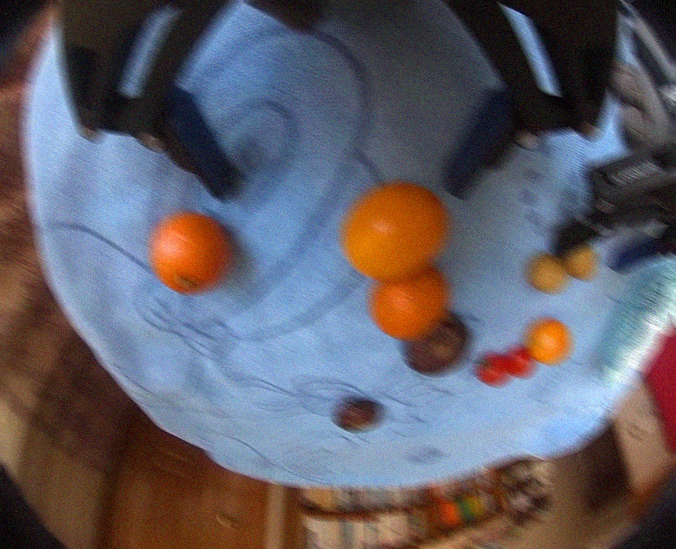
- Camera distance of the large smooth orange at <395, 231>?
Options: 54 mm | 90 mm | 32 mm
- 90 mm
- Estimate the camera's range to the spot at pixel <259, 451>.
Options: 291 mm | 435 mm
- 291 mm
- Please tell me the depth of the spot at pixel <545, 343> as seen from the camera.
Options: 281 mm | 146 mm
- 146 mm
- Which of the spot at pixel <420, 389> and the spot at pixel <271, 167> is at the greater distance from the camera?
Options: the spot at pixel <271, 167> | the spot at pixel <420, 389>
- the spot at pixel <420, 389>
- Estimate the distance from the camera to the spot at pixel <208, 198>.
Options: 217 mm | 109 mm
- 109 mm
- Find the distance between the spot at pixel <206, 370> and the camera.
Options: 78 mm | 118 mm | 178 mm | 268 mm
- 178 mm
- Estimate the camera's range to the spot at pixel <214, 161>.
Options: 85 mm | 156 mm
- 85 mm
